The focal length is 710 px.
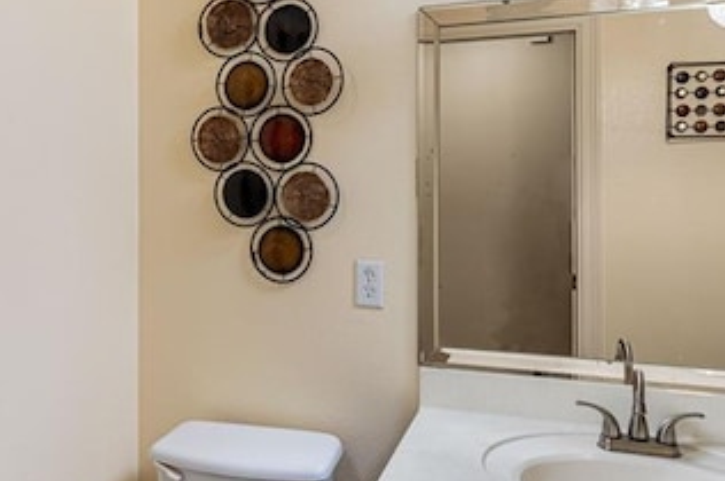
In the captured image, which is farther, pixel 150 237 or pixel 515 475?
pixel 150 237

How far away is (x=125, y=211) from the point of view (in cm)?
190

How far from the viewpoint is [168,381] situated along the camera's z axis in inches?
78.6

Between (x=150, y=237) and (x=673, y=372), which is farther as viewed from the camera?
(x=150, y=237)

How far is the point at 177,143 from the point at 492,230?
87 centimetres

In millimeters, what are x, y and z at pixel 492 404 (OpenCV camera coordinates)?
(291, 368, 1720)

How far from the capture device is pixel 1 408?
4.95 feet

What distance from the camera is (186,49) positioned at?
6.15ft

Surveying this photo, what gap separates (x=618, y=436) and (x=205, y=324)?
1041 millimetres

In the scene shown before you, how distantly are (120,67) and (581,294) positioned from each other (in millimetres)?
1306

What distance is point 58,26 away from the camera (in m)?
1.60

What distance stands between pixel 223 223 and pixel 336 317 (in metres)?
0.39

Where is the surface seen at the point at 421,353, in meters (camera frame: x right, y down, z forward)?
(0.13, 0.26, 1.76)

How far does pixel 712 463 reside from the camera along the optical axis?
4.93 feet

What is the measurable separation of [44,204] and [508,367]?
114cm

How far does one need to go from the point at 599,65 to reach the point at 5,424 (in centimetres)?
153

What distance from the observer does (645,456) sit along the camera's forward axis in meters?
1.51

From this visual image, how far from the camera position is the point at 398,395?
1.80 metres

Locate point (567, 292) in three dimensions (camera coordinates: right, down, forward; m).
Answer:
(0.46, 0.11, 1.68)

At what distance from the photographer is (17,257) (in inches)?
59.8
